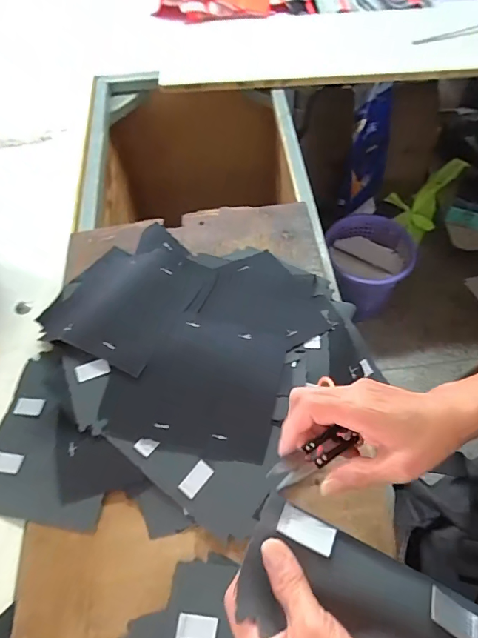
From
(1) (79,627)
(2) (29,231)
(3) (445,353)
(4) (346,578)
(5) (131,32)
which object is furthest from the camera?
(3) (445,353)

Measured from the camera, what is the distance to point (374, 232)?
1.419 m

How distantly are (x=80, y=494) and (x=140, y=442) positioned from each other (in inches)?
3.33

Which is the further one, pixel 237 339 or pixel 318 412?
pixel 237 339

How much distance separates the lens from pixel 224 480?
452 mm

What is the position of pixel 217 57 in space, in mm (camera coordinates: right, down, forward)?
(-65, -826, 1308)

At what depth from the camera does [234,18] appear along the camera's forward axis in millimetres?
1134

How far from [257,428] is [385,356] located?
3.731ft

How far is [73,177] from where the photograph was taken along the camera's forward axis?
809 mm

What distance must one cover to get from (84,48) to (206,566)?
4.668 ft

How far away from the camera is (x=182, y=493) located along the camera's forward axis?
454 mm

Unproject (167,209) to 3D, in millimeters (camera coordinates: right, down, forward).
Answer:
(-237, -367, 1396)

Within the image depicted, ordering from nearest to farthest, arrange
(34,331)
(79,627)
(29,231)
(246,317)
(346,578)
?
(346,578)
(79,627)
(246,317)
(34,331)
(29,231)

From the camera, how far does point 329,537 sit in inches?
10.62

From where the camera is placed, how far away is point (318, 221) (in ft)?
2.329

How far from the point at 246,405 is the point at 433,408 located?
0.237 metres

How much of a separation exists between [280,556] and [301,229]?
1.728 ft

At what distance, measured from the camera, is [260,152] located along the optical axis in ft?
3.849

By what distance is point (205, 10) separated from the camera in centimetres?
122.2

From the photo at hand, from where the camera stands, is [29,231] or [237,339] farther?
[29,231]

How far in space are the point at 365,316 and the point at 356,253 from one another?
10.88 inches

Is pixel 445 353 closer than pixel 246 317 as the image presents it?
No

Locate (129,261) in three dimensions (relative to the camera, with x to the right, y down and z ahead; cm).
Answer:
(-15.9, -8.3, 60.9)
